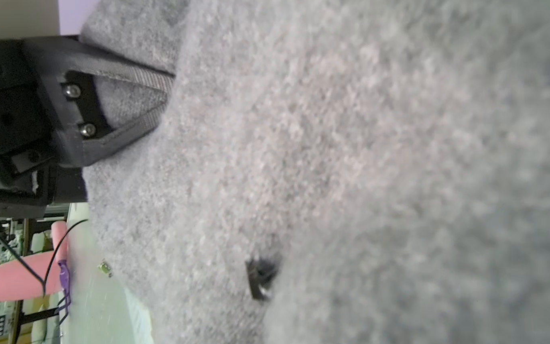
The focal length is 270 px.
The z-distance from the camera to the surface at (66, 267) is 25.6 inches.
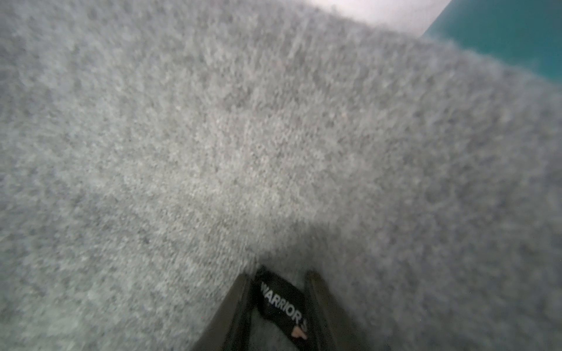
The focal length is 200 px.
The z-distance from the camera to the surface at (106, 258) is 3.8 inches.
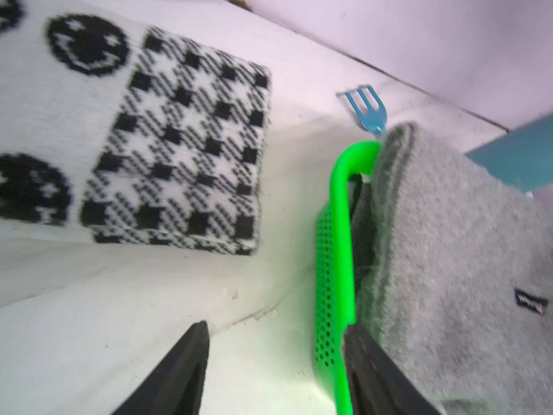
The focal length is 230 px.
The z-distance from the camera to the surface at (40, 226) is 7.2 inches.
